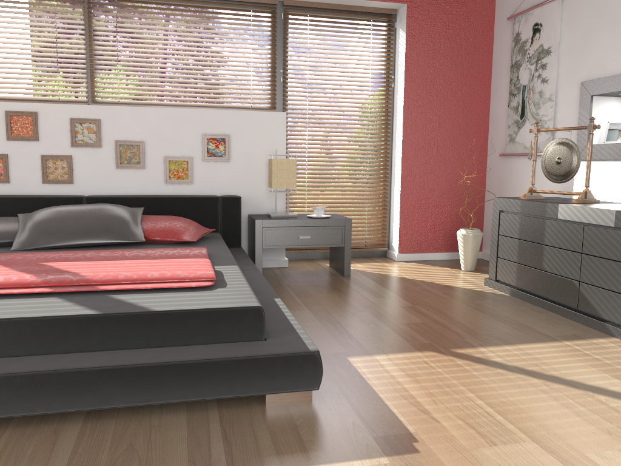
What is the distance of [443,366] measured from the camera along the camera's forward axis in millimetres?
2181

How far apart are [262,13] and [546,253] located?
284 centimetres

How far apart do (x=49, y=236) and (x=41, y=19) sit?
6.03 feet

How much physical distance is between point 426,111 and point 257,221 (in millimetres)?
1797

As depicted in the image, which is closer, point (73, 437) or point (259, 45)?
point (73, 437)

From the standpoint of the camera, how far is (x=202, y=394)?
172cm

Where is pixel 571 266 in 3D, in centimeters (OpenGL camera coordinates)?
(141, -18, -290)

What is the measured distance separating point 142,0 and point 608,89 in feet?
10.9

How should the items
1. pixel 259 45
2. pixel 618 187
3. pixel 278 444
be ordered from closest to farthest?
1. pixel 278 444
2. pixel 618 187
3. pixel 259 45

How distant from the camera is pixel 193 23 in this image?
4.20 meters

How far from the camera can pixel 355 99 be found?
458cm

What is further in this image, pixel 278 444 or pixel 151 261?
pixel 151 261

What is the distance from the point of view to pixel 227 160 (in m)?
4.05

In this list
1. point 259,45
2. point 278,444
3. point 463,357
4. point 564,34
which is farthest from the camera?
point 259,45

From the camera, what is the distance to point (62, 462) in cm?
145

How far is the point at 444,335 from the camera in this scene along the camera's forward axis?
8.46 feet

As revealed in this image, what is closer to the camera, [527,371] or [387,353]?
[527,371]

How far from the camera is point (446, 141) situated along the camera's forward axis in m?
4.56

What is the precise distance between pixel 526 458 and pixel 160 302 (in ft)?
4.17

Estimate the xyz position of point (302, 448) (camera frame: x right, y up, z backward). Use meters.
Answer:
(-0.02, -0.62, -1.54)

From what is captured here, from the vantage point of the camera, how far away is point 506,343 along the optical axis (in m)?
2.48

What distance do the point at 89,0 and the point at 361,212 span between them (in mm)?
2683

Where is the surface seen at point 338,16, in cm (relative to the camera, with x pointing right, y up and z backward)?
(23, 179, -444)
